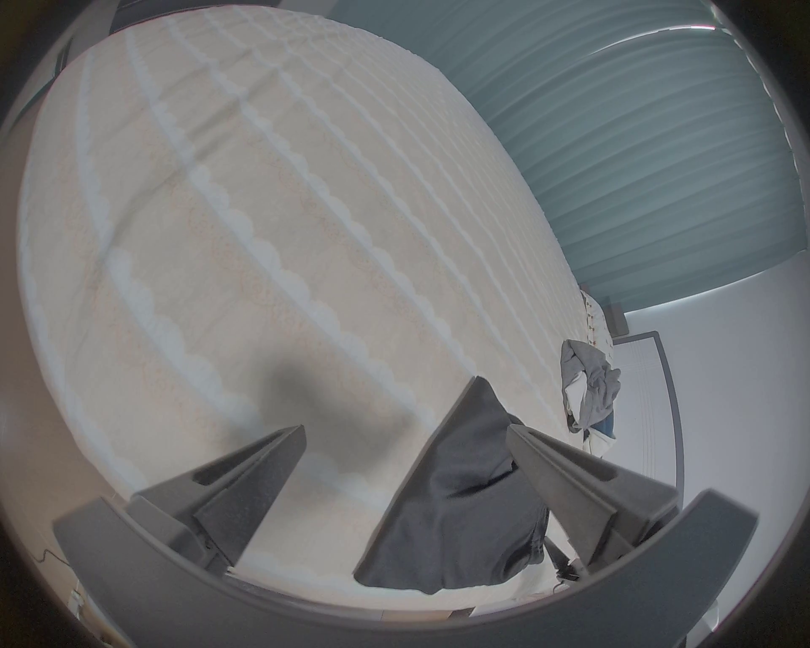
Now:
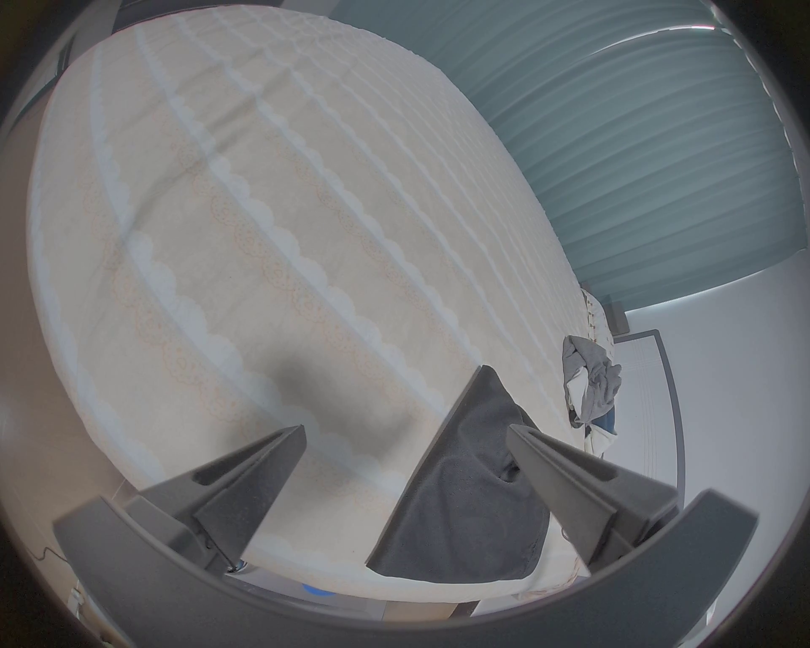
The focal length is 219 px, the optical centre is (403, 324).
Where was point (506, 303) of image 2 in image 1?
[503, 310]
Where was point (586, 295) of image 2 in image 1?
[585, 297]
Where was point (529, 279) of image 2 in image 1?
[527, 283]
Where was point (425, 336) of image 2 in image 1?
[415, 349]
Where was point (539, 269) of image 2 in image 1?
[537, 272]
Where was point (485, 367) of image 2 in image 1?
[479, 378]
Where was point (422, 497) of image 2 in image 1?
[410, 513]
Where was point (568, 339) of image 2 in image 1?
[567, 343]
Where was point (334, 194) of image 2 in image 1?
[319, 200]
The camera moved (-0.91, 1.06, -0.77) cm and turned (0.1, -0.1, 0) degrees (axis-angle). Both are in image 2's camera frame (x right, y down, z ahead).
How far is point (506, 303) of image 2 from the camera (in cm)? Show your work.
In image 1: (503, 310)
Lens distortion: small
Without the rotation = (503, 310) rotated by (-0.1, 0.1, 0) degrees = (503, 310)
Disparity in y = 310 − 303 = 7 px, too small to triangulate
Estimated depth ≈ 31.8 cm
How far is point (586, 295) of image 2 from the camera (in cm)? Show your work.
In image 1: (585, 297)
Lens distortion: too large to triangulate
Estimated depth ≈ 111.3 cm
